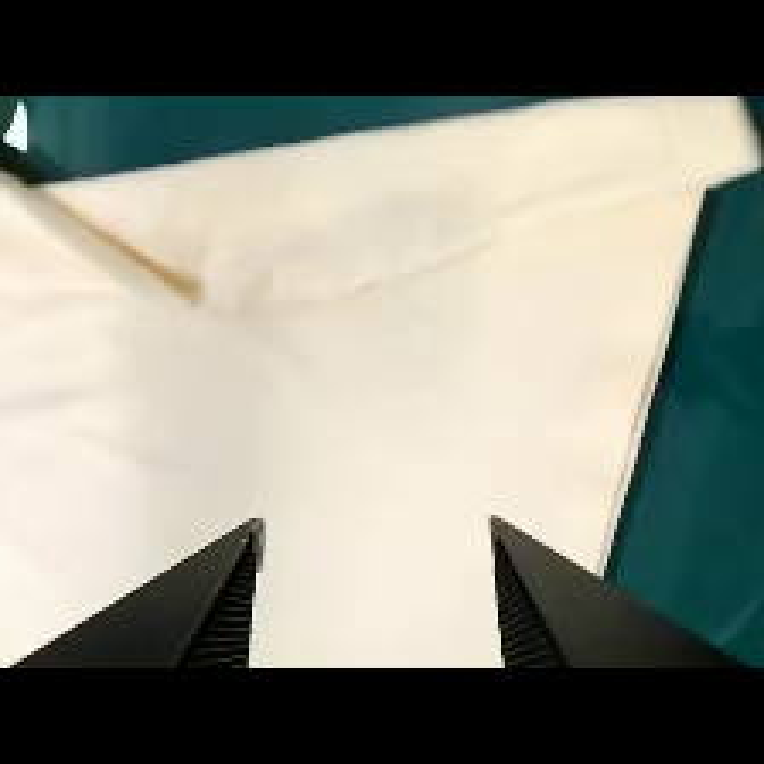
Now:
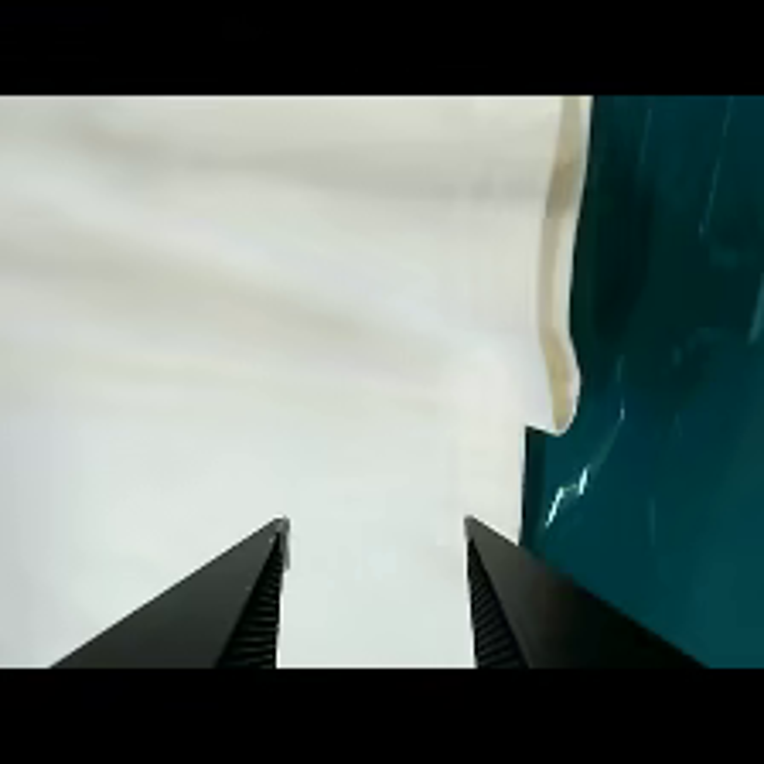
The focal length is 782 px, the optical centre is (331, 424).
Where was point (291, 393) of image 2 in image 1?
[469, 566]
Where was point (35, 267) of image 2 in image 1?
[292, 444]
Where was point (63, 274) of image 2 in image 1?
[311, 452]
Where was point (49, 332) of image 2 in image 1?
[291, 490]
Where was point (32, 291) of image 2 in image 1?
[285, 460]
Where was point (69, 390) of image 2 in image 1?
[296, 534]
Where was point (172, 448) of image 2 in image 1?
[366, 591]
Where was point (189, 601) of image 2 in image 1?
on the gripper
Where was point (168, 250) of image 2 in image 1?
[394, 449]
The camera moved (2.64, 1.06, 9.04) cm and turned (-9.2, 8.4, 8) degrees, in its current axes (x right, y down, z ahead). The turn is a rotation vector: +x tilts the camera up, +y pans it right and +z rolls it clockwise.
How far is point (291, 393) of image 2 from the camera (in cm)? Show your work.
Match in image 1: (469, 566)
Lens distortion: small
Corrected for the turn = (469, 566) rotated by (9.2, -8.4, -8) degrees = (361, 426)
Parallax in x = 361 - 291 = 70 px
Pixels from centre = 361 - 331 = 30 px
Depth = (focal length * move right - pixels from centre * move ahead) / parallax = (782 * 2.64 - 30 * 9.04) / 70 = (2064.48 - 271.2) / 70 = 1793.28 / 70 = 25.6 cm
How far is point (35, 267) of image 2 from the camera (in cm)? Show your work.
Match in image 1: (292, 444)
Lens distortion: small
Corrected for the turn = (292, 444) rotated by (9.2, -8.4, -8) degrees = (169, 331)
Parallax in x = 169 - 35 = 134 px
Pixels from centre = 169 - 331 = -162 px
Depth = (focal length * move right - pixels from centre * move ahead) / parallax = (782 * 2.64 - (-162) * 9.04) / 134 = (2064.48 - (-1464.48)) / 134 = 3528.96 / 134 = 26.3 cm
